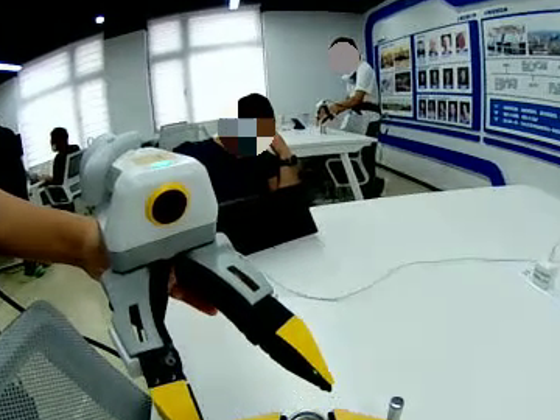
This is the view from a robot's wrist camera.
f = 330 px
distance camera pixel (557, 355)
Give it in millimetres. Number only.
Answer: 260
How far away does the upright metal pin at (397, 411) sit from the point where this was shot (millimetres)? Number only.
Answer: 205
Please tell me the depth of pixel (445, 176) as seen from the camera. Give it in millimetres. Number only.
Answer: 3210
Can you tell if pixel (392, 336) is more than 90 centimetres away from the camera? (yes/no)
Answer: no
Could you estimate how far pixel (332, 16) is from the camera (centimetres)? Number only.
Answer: 420.2
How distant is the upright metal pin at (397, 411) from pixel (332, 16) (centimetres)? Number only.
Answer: 506.2
